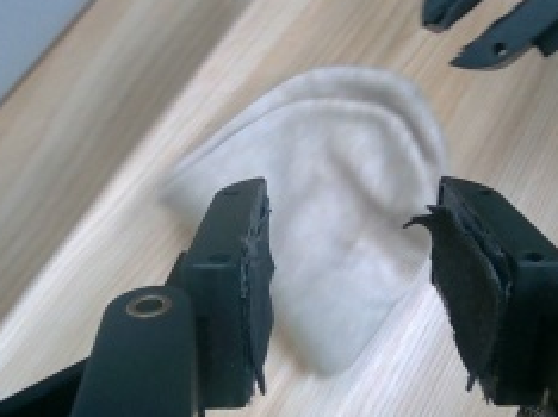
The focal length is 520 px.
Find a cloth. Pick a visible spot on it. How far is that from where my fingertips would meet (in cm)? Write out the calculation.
Where the fingertips would meet: pixel (340, 208), depth ≈ 10.8 cm
Cloth: pixel (337, 137), depth ≈ 20.5 cm
Forward = object depth - fingertip depth = 20.5 - 10.8 = 9.7 cm
Right of the fingertips ≈ 0.3 cm
Down from the fingertips ≈ -3.3 cm
Distance = sqrt(forward^2 + right^2 + down^2) = sqrt(9.7^2 + 0.3^2 + (-3.3)^2) = 10.3 cm
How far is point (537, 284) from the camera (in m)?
0.077
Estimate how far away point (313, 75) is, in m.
0.208
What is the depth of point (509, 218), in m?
0.091
